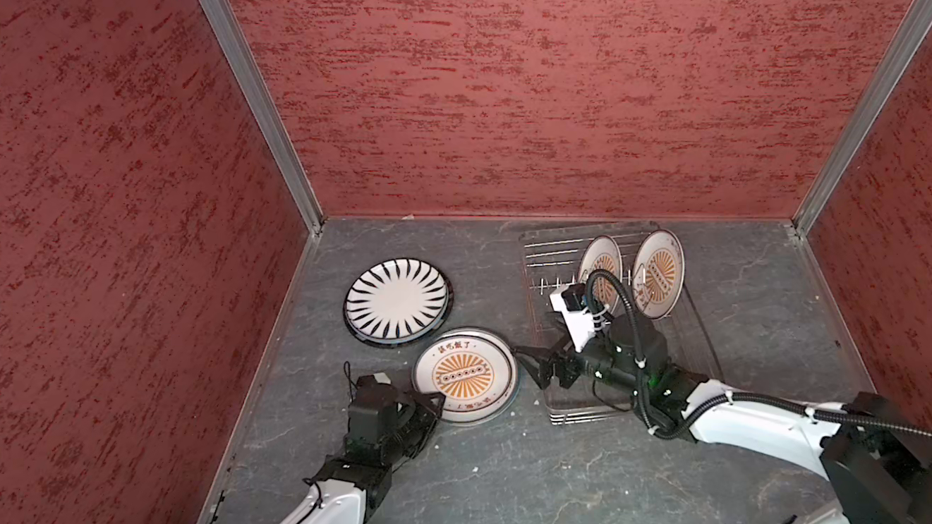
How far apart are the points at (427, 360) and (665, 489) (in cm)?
47.7
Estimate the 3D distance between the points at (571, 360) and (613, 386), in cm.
6.8
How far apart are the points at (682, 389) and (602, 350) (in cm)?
12.5
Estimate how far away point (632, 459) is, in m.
0.878
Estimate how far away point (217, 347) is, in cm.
90.2
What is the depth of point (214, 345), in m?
0.891
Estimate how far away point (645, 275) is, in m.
1.043
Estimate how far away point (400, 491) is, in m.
0.842
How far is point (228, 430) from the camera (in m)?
0.943
